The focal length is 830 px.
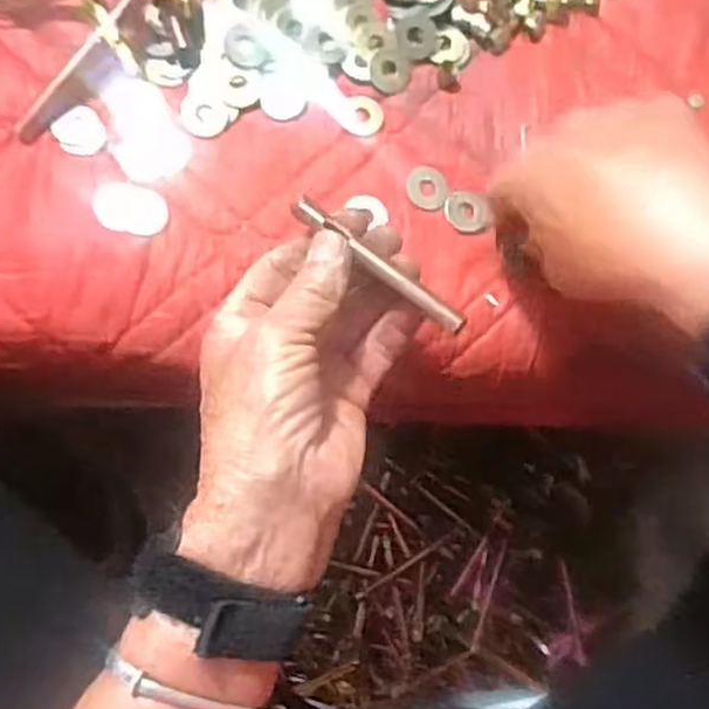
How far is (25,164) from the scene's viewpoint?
42.7 centimetres

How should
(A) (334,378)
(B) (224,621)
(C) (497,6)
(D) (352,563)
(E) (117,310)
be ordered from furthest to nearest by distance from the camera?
(D) (352,563) > (C) (497,6) > (E) (117,310) > (A) (334,378) > (B) (224,621)

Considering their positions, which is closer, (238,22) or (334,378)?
(334,378)

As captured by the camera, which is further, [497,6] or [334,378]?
[497,6]

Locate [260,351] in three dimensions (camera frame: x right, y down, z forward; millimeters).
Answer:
(-35, 0, 322)

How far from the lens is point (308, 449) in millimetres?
317

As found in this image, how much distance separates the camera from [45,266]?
1.355ft

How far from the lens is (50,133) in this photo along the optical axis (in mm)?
433

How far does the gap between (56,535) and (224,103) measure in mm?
233

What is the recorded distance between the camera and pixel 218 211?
0.426 metres

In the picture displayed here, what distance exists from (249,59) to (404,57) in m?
0.078

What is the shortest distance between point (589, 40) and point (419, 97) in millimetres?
99

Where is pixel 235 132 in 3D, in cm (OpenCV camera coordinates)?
(-5.7, -10.8, 43.6)

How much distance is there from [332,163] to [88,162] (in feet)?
0.381

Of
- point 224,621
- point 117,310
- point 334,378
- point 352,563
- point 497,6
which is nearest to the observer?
point 224,621

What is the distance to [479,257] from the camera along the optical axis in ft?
1.386

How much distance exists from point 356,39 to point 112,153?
0.439ft

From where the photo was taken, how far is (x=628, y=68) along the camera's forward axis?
0.452 m

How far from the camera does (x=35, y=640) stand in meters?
0.428

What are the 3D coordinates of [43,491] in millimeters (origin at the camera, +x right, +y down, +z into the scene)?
(-155, 71, 436)

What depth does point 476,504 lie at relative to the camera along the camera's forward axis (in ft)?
2.421

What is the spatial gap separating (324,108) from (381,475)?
35.6 cm

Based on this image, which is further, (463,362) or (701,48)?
(701,48)
